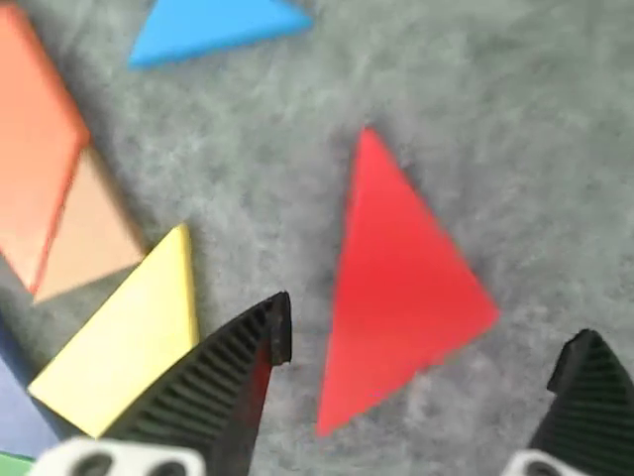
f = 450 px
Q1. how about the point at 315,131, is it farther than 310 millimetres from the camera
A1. nope

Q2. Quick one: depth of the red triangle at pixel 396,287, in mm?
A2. around 135 millimetres

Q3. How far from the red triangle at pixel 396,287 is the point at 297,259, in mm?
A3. around 31 millimetres

